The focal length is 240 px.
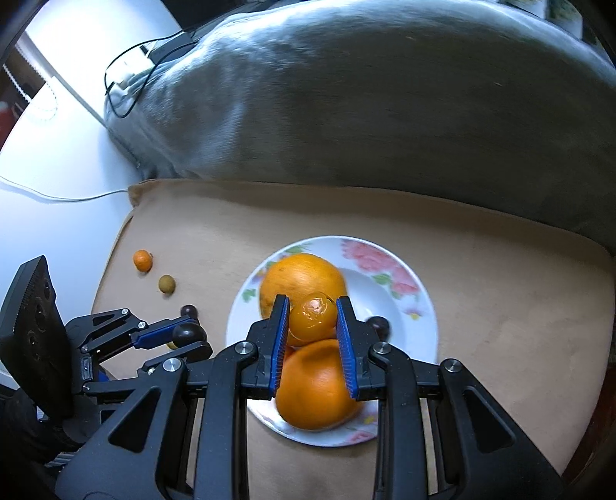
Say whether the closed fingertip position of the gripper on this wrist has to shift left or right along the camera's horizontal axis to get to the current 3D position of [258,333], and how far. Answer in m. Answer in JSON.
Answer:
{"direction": "left", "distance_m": 0.022}

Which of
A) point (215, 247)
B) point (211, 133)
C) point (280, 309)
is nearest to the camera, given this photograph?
point (280, 309)

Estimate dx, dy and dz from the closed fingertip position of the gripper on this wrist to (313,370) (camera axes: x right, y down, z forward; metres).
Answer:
(0.001, 0.045, 0.007)

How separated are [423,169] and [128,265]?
0.50 metres

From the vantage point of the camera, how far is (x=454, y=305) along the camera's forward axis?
17.1 centimetres

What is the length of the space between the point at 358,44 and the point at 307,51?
33 mm

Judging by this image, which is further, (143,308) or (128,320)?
(143,308)

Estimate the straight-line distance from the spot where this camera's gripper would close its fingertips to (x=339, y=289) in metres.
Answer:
0.04

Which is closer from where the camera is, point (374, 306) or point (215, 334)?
point (374, 306)

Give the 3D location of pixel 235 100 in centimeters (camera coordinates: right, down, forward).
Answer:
(-6.2, -12.0, 16.7)

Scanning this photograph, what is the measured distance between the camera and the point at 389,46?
9.3cm

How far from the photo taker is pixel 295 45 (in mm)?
111

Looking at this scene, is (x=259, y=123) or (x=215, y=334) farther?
(x=215, y=334)

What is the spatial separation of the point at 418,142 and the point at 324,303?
133 mm

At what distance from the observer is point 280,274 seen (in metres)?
0.17

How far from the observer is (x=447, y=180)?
0.18 meters

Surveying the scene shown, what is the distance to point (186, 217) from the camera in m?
0.34

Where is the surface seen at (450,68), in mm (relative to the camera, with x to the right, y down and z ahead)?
(80, -99, 89)

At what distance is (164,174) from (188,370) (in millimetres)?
442

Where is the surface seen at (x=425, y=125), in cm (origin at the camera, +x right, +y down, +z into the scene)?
(8.0, -8.2, 13.6)

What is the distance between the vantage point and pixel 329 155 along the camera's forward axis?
0.20m

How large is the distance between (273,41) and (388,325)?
224mm

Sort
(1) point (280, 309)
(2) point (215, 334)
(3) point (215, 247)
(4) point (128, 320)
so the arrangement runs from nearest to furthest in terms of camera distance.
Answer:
(1) point (280, 309) → (4) point (128, 320) → (2) point (215, 334) → (3) point (215, 247)

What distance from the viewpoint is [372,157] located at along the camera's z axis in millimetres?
186

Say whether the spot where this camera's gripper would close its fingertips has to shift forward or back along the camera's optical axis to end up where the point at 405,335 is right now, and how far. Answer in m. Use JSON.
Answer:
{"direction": "forward", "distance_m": 0.035}

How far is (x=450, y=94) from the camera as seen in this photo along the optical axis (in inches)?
4.12

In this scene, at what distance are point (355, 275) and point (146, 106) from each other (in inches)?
11.92
